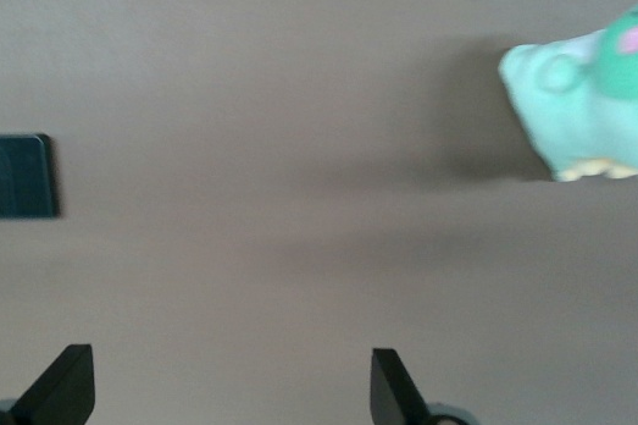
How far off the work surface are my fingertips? About 30.6 centimetres.
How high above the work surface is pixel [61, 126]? About 0.0 centimetres.
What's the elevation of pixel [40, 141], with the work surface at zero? About 1.5 centimetres.
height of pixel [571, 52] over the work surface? About 8.8 centimetres.
